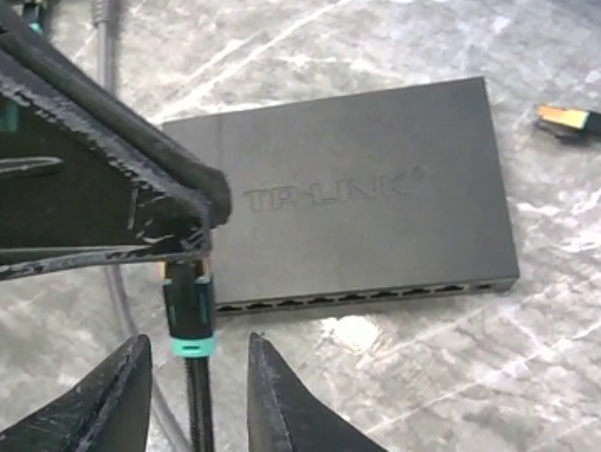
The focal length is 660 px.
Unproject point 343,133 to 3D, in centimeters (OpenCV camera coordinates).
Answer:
(2.0, -4.4, 32.7)

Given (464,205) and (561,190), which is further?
(561,190)

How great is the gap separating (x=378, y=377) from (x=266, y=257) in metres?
0.076

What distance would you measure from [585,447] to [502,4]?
22.7cm

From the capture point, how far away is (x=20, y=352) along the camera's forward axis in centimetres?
33.0

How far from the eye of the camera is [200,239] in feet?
0.482

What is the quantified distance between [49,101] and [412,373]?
224 millimetres

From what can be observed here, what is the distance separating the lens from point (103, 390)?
0.105m

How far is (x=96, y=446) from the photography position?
84mm

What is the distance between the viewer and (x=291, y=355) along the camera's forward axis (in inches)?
12.49

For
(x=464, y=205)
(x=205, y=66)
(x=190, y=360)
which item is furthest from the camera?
(x=205, y=66)

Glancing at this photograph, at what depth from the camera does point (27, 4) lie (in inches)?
15.35

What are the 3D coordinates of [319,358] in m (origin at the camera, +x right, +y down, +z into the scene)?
(0.009, 0.063, 0.315)

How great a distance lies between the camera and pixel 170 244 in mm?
147

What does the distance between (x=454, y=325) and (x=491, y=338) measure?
17 millimetres

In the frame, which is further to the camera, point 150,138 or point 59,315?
point 59,315

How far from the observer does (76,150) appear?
139 mm

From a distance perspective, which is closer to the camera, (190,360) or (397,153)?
(190,360)

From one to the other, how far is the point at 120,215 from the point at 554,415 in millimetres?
231

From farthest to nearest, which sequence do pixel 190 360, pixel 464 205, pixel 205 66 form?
pixel 205 66 > pixel 464 205 > pixel 190 360

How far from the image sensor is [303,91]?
36.7cm

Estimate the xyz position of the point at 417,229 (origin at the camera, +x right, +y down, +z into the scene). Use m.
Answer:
(0.052, 0.002, 0.307)

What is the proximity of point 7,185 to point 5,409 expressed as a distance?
0.730 feet
